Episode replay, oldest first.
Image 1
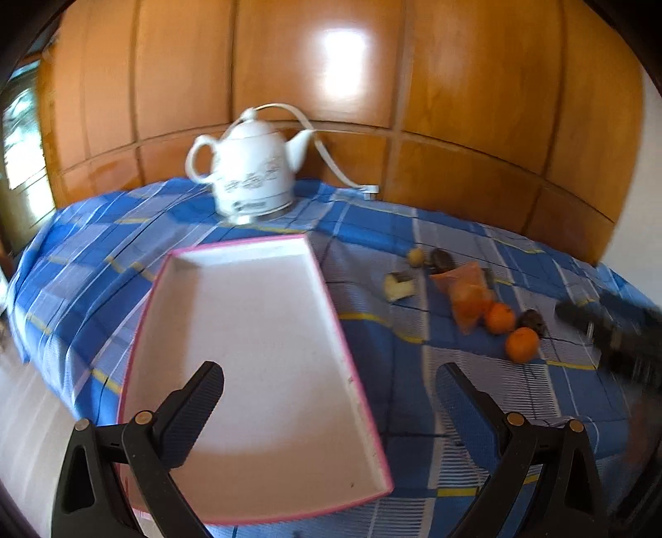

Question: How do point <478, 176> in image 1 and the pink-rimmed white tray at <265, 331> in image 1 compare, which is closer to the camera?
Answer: The pink-rimmed white tray at <265, 331> in image 1.

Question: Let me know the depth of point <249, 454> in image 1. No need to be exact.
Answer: 0.15 m.

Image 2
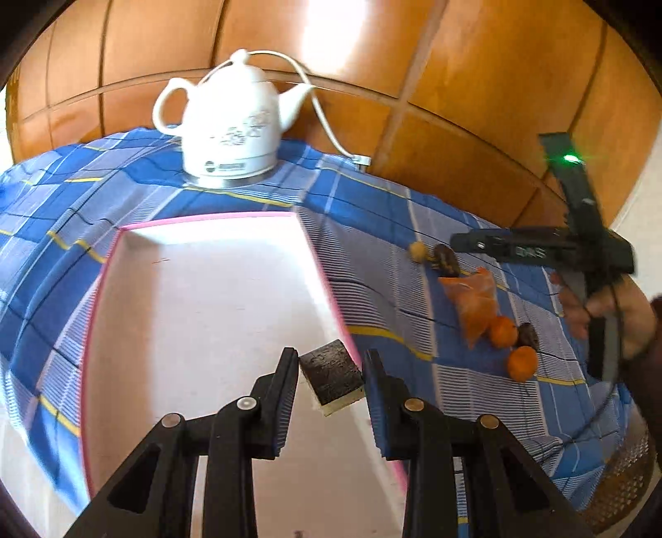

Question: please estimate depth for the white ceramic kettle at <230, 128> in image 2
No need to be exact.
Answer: 0.25 m.

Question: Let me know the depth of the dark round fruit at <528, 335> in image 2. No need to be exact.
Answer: 0.25 m.

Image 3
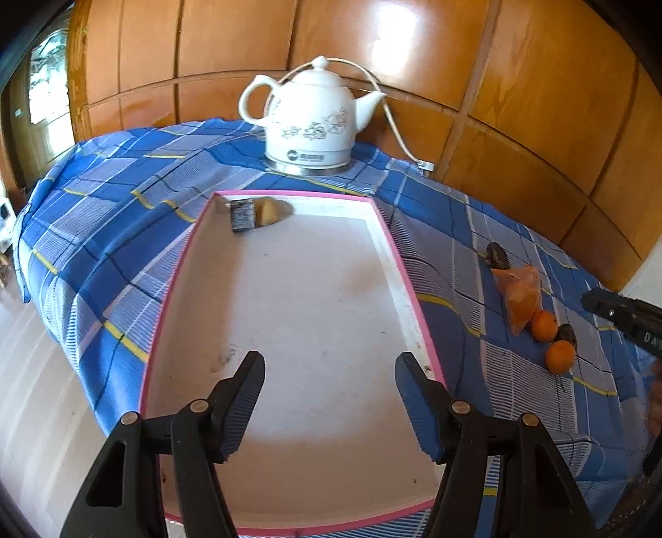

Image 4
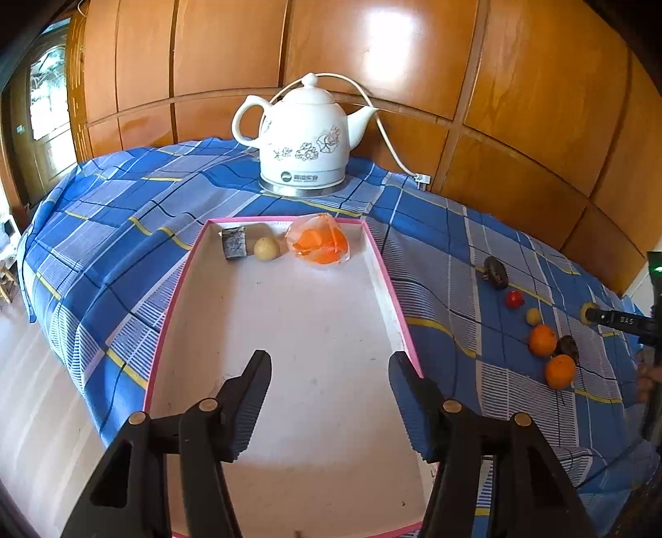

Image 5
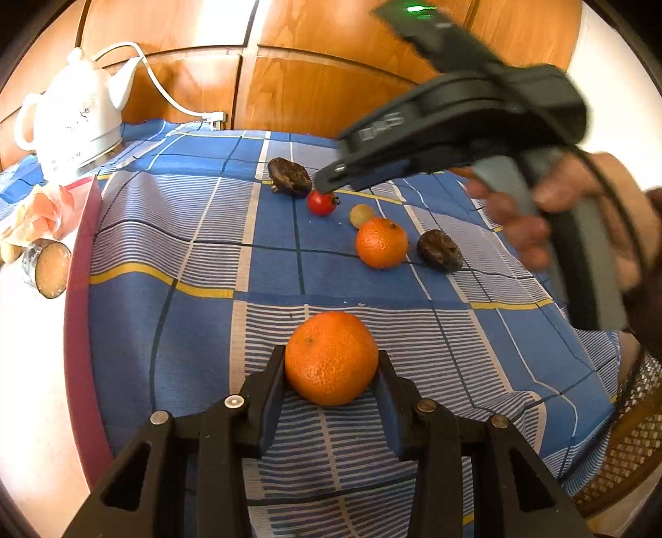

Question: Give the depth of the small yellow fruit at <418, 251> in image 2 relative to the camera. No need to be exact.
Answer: 0.30 m.

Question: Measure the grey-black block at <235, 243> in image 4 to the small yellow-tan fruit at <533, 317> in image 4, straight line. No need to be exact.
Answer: 0.37 m.

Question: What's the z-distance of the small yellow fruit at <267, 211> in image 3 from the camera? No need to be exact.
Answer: 0.25 m.

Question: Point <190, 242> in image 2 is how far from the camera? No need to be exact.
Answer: 0.23 m.

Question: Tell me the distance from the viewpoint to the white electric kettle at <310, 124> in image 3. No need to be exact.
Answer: 0.31 m.

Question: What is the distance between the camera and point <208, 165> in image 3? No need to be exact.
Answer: 0.35 m.

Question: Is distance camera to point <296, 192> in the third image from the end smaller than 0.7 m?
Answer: Yes.

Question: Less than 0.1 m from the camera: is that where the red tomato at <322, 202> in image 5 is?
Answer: No.

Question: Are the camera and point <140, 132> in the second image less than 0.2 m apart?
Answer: No.

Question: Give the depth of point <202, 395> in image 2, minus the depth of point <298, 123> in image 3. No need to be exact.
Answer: -0.16 m.

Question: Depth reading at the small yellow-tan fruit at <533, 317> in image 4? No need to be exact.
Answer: 0.25 m.

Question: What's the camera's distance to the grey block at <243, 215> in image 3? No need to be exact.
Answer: 0.23 m.

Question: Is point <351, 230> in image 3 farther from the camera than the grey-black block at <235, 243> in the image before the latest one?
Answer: Yes.

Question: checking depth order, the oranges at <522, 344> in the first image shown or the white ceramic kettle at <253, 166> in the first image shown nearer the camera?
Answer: The oranges.

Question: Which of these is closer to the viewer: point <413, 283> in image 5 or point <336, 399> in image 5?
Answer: Point <336, 399> in image 5.

